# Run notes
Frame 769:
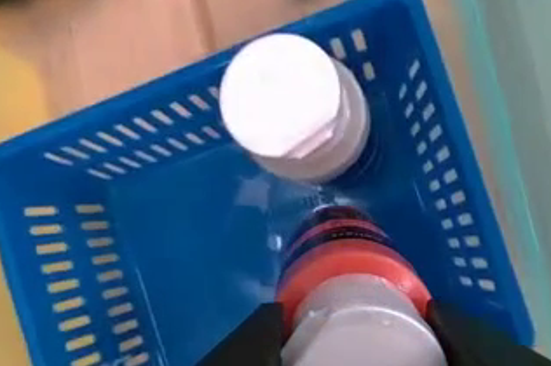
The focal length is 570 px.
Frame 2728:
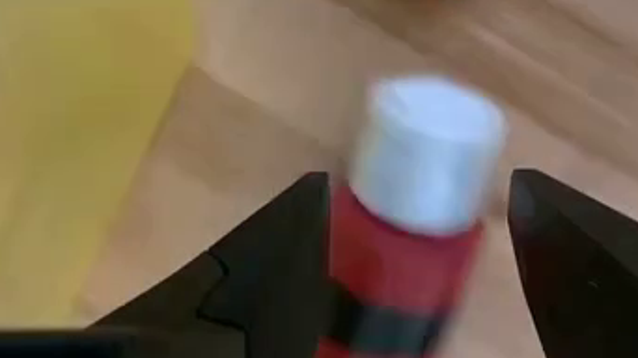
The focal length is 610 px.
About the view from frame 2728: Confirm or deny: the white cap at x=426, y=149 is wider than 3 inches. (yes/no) No.
